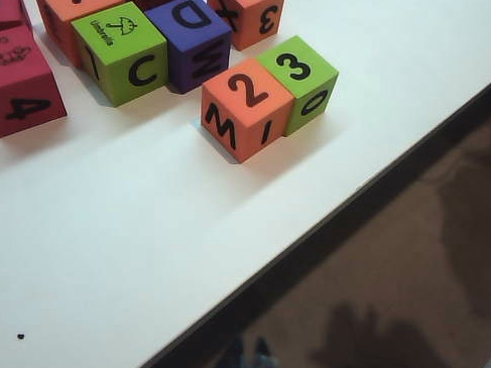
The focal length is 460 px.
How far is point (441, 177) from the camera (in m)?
1.333
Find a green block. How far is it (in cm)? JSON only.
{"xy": [123, 49], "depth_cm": 34.2}
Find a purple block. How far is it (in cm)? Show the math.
Location: (197, 34)
Edges: (167, 50), (229, 28)
Span in the image = sqrt((229 - 167)**2 + (50 - 28)**2) = 66 px
True span ~ 5.3 cm
Distance from the camera = focal length * true span / span in the image = 460 * 5.3 / 66 = 36.9 cm
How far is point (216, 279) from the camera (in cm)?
31.8
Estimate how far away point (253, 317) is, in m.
1.030
